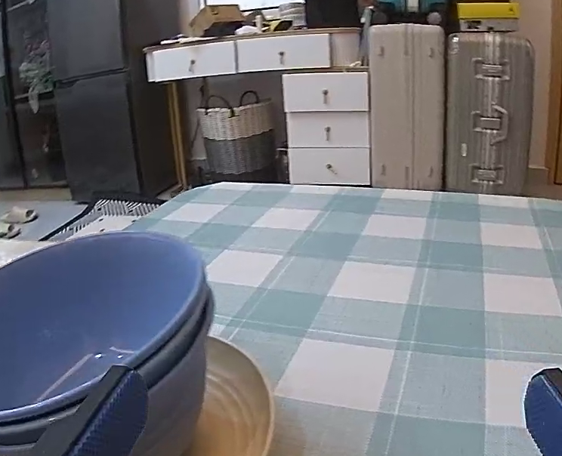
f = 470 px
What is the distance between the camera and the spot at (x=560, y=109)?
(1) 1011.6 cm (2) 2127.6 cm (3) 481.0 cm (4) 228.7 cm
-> (4) 228.7 cm
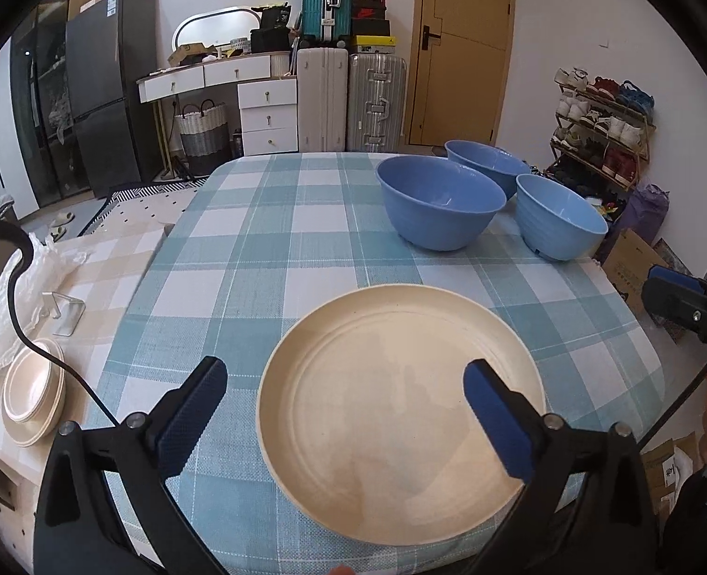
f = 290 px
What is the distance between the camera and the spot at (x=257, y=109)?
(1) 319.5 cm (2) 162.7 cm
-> (2) 162.7 cm
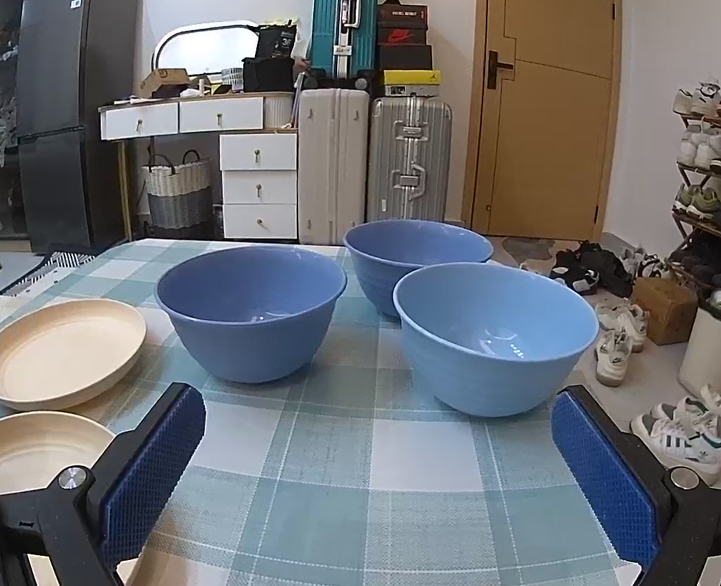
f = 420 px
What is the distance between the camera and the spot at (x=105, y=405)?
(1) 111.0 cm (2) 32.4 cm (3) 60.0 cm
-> (2) 32.4 cm
